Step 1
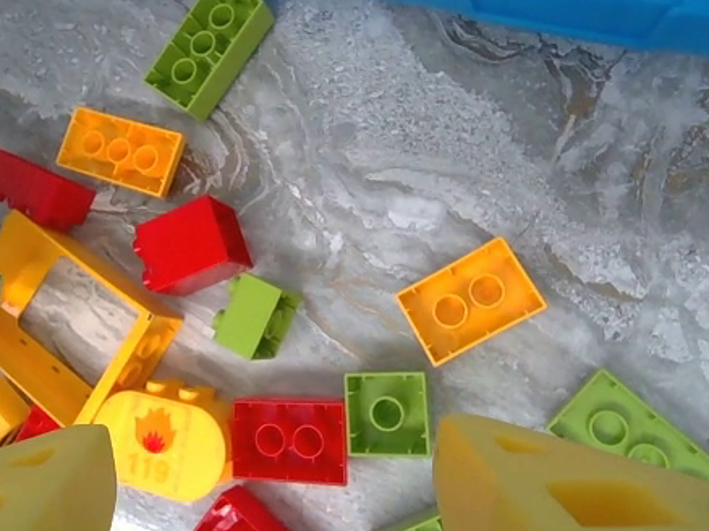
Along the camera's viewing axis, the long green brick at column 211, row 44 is 0.313 m out.
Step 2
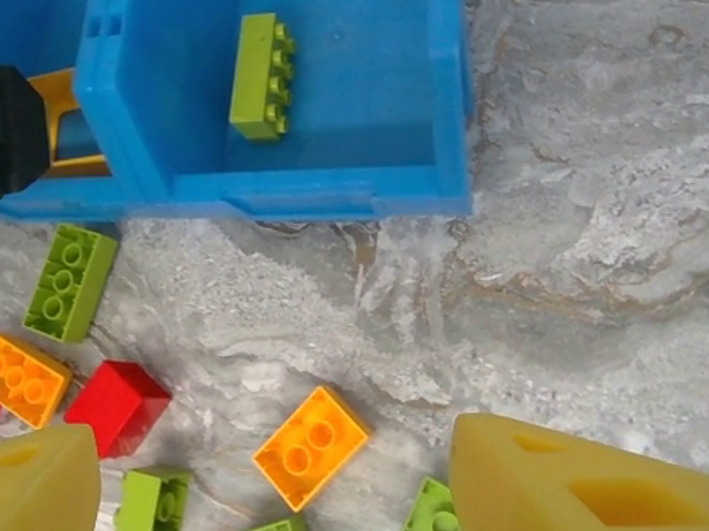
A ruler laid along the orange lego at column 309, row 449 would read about 0.048 m.
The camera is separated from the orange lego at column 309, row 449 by 0.290 m.
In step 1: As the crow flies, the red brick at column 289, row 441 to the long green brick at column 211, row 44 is 0.188 m.
